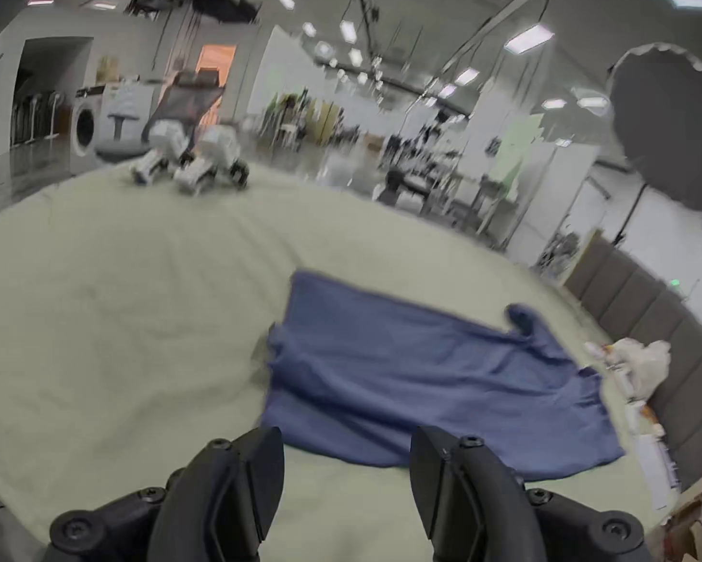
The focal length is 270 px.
Query: what depth is the point at 308,205 at
Roughly is fine. Spell it out.
Result: Seven hundred twenty-eight millimetres
Query: From where this photo was taken, how far away is the point at 381,429? Roughly is fine. Spell it out.
Result: Two hundred twenty-six millimetres
Query: Give the depth of the point at 134,176 relative to the camera. Roughly is fine. Spell it out.
Result: Five hundred seventy millimetres
Query: Depth-wise, the point at 556,458 or the point at 533,205: which comes first?
Result: The point at 556,458
Query: Find the distance between the point at 204,416 and the camera. Roughly is fine. Spell it out.
Result: One hundred eighty-five millimetres
Query: I'd like the distance from the camera to the point at 402,443. Roughly is fine. Spell it out.
Result: Two hundred eighteen millimetres
Query: Checking: how far is the point at 204,416 from the point at 134,176? Roughly is fine. Spell it out.
Result: Seven hundred thirty-nine millimetres
